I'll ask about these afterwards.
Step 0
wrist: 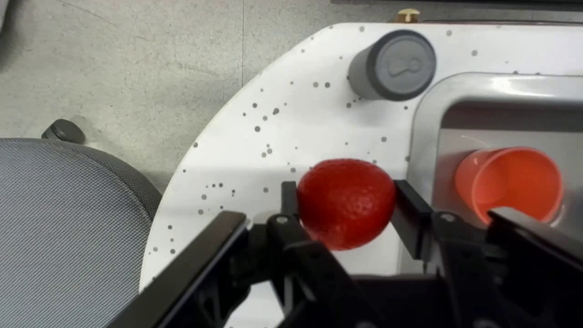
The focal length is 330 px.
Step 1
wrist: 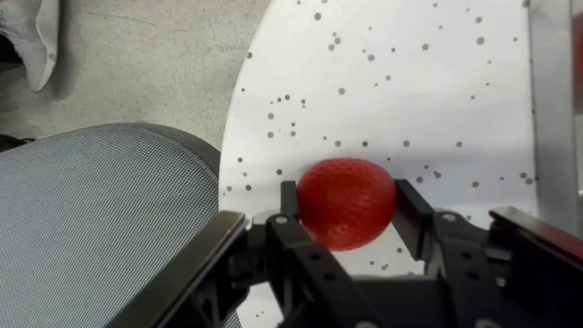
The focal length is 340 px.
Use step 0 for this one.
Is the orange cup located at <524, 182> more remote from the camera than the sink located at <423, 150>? yes
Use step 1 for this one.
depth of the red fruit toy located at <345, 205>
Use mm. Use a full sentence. The red fruit toy located at <345, 205> has a depth from the camera of 144 mm.
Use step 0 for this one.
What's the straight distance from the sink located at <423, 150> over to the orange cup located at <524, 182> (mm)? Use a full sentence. The actual distance between the sink located at <423, 150> and the orange cup located at <524, 182> is close to 103 mm.
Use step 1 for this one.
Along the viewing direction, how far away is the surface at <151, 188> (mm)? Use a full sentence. From the look of it, the surface at <151, 188> is 294 mm from the camera.
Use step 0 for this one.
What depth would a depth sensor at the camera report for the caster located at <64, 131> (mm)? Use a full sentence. Along the camera's viewing axis, the caster located at <64, 131> is 722 mm out.
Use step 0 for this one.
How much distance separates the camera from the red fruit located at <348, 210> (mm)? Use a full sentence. The depth of the red fruit located at <348, 210> is 143 mm.
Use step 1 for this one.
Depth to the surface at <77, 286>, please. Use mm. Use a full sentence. Along the camera's viewing axis, the surface at <77, 286> is 324 mm out.
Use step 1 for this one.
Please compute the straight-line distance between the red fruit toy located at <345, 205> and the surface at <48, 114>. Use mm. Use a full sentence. The 3D distance between the red fruit toy located at <345, 205> and the surface at <48, 114> comes to 923 mm.
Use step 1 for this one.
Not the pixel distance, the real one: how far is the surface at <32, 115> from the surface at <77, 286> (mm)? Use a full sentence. The distance of the surface at <32, 115> from the surface at <77, 286> is about 704 mm.
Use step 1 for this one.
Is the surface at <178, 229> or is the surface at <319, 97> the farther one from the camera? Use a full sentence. Measured from the camera, the farther of the surface at <178, 229> and the surface at <319, 97> is the surface at <178, 229>.
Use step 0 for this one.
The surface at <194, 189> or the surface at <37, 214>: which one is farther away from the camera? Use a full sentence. Of the surface at <194, 189> and the surface at <37, 214>, the one farther from the camera is the surface at <37, 214>.
